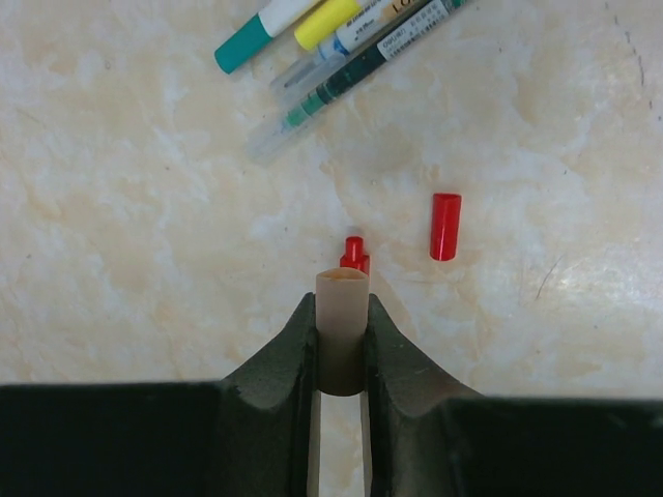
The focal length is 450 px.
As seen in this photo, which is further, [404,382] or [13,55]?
[13,55]

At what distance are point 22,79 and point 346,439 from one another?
30.2 centimetres

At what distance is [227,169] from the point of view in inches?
9.64

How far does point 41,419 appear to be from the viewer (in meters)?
0.033

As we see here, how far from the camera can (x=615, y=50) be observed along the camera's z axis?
0.534 feet

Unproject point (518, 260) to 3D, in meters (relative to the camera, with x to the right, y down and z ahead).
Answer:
(0.086, 0.006, 0.204)

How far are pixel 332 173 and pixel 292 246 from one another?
0.160ft

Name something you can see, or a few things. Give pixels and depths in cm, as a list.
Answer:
- tan plastic cap (342, 311): 10.7 cm

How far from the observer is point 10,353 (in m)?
0.397

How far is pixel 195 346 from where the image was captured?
0.304 m

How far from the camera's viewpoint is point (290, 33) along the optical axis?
20.6 cm

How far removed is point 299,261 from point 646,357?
174 millimetres

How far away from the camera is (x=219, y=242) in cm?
26.5

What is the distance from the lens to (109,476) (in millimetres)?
30

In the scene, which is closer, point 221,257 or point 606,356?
point 606,356

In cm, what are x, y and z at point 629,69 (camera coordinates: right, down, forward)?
(11.2, -6.7, 16.3)

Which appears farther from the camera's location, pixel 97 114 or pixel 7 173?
pixel 7 173

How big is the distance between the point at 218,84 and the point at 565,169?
17.0 cm
